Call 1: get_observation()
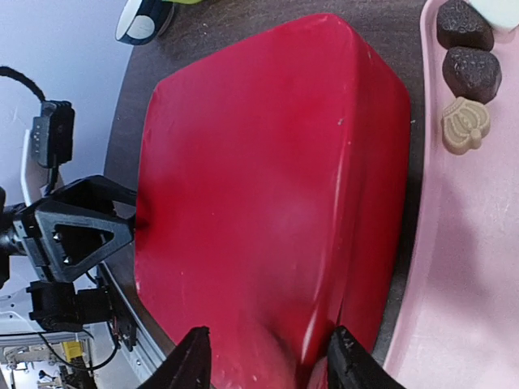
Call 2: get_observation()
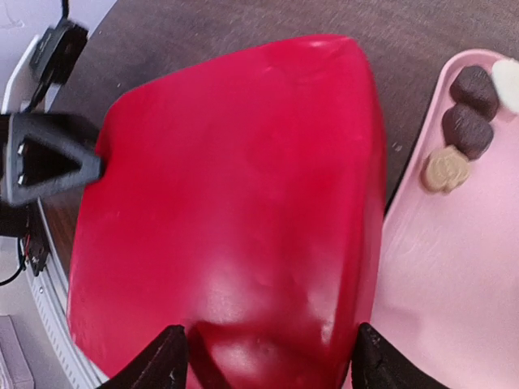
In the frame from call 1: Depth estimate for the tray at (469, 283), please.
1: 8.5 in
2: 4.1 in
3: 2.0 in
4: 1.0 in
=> 2
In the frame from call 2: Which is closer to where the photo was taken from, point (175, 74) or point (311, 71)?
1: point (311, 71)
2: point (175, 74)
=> 1
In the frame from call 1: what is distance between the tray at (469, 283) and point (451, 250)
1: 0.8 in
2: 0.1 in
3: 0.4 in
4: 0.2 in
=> 1
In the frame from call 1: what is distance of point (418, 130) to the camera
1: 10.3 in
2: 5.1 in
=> 2
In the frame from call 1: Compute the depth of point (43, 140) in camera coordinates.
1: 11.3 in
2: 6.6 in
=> 2
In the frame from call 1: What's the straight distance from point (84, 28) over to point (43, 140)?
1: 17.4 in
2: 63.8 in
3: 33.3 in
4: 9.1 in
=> 1
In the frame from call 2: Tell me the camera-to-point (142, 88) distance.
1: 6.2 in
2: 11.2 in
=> 1
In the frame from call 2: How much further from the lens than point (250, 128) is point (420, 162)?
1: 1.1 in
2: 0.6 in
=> 1
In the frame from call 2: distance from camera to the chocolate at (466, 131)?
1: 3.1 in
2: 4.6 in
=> 2
